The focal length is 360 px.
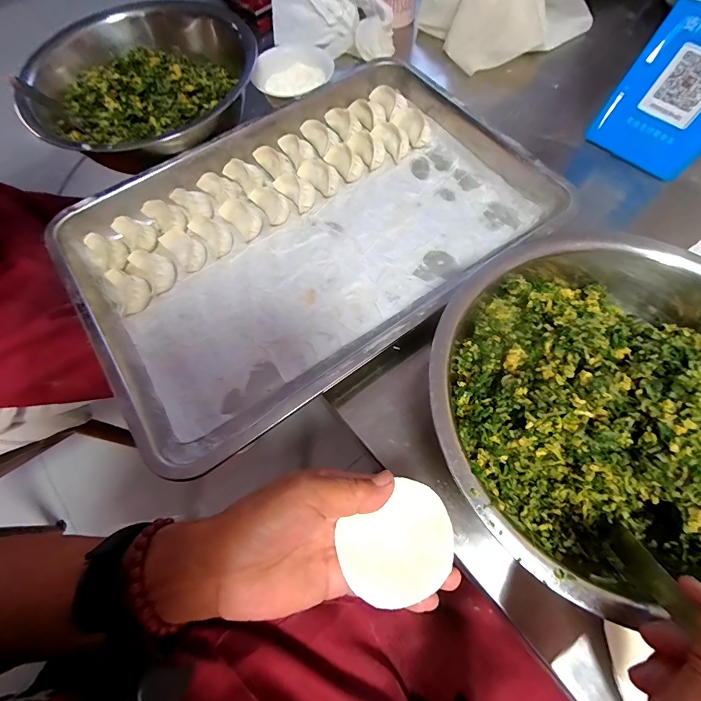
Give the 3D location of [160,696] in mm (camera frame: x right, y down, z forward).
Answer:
(-105, 192, 199)

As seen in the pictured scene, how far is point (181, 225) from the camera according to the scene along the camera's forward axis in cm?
42.1

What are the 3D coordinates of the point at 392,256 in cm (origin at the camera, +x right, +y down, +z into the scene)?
(4.8, -10.7, 41.1)

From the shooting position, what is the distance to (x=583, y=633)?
27.8cm

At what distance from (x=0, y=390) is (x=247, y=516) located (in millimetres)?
450

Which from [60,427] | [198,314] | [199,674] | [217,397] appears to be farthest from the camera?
[60,427]

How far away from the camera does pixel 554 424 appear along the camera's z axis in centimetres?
25.0

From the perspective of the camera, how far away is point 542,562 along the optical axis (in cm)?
22.5

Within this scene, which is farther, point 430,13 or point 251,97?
point 430,13

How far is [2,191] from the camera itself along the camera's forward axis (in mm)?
577

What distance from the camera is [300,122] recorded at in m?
0.474

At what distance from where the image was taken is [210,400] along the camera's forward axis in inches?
13.93

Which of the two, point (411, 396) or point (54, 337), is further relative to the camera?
point (54, 337)

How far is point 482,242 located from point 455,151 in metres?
0.143

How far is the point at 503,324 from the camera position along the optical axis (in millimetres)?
296

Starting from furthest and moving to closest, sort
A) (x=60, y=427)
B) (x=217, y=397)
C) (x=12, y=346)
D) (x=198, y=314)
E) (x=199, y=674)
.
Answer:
(x=60, y=427)
(x=12, y=346)
(x=198, y=314)
(x=217, y=397)
(x=199, y=674)

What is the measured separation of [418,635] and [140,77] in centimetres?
67.9

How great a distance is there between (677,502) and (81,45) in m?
0.841

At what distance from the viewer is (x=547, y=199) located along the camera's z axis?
1.323 ft

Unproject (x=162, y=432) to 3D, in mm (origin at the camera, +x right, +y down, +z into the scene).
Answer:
(-165, 72, 316)

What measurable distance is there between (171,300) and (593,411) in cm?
40.9

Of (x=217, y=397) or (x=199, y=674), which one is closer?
(x=199, y=674)

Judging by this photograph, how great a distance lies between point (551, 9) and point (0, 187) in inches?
35.89
